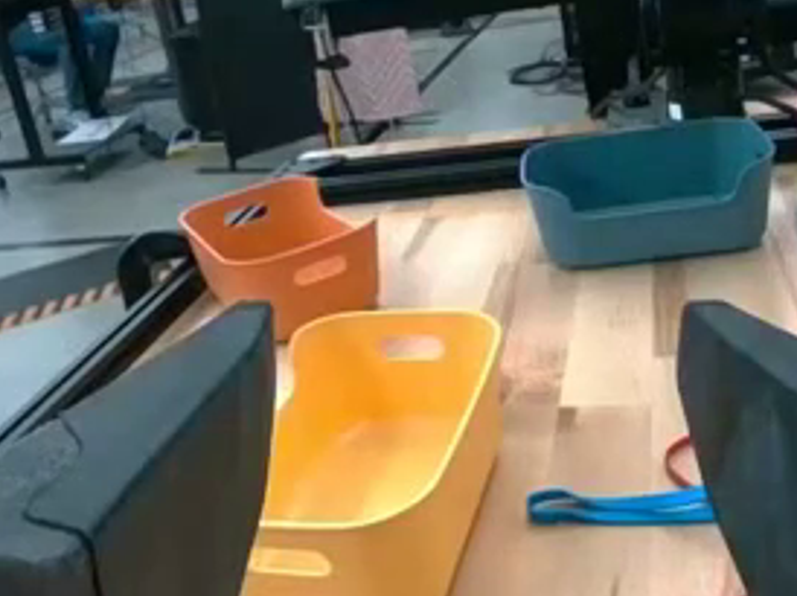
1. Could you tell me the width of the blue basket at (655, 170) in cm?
14.0
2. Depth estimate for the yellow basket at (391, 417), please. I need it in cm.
45.8
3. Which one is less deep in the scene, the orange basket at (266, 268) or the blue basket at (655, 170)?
orange basket
